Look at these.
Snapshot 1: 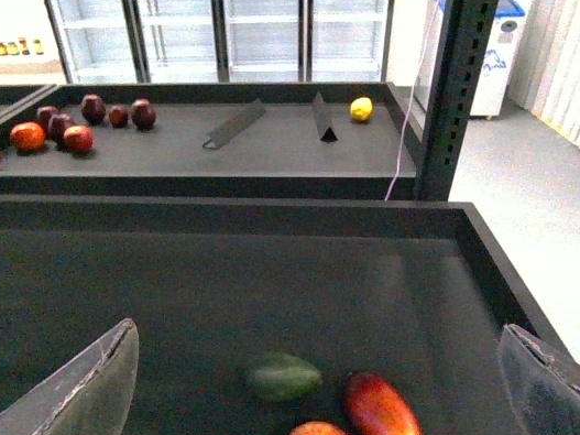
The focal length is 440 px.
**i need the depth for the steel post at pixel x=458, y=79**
approx. 725 mm

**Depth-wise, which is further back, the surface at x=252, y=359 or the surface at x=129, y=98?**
the surface at x=129, y=98

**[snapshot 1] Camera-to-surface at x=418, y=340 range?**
approx. 626 mm

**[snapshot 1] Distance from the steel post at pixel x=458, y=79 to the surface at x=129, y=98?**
approx. 1207 mm

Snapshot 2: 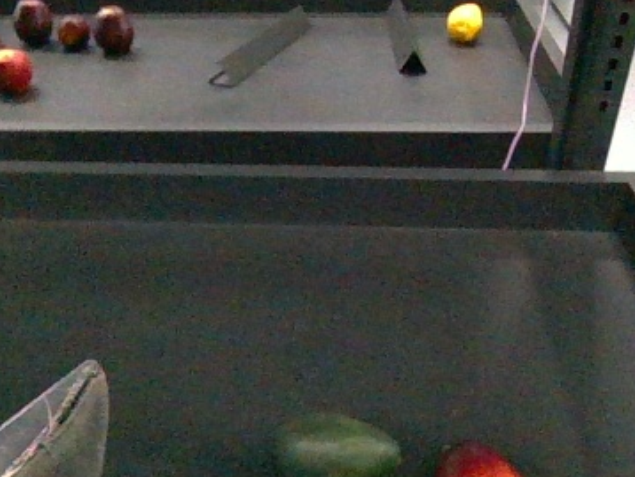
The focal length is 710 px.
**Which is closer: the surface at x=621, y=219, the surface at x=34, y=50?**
the surface at x=621, y=219

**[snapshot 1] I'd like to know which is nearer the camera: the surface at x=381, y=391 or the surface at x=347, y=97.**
the surface at x=381, y=391

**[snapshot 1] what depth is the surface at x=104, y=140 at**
approx. 1285 mm

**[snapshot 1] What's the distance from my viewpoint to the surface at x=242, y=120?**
approx. 1386 mm

